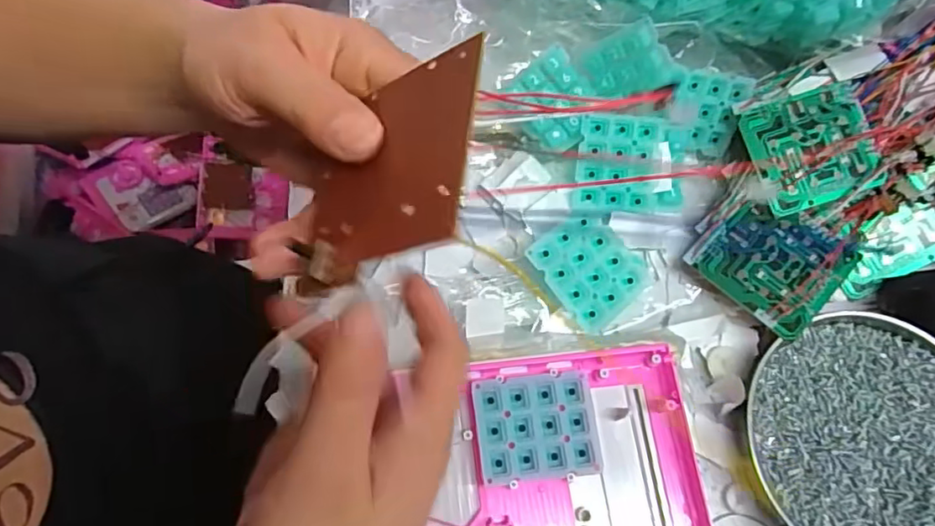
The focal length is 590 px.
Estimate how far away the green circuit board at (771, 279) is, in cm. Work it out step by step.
Opposite edges: (703, 218), (822, 308)
Real span ≈ 8.7 cm
Apparent span = sqrt((822 - 703)^2 + (308 - 218)^2) = 149 px
Distance from the camera = focal length * real span / apparent span = 590 * 8.7 / 149 = 34.4 cm
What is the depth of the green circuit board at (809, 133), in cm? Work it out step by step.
Opposite edges: (750, 159), (864, 117)
Real span ≈ 7.3 cm
Apparent span = sqrt((864 - 750)^2 + (159 - 117)^2) = 121 px
Distance from the camera = focal length * real span / apparent span = 590 * 7.3 / 121 = 35.6 cm
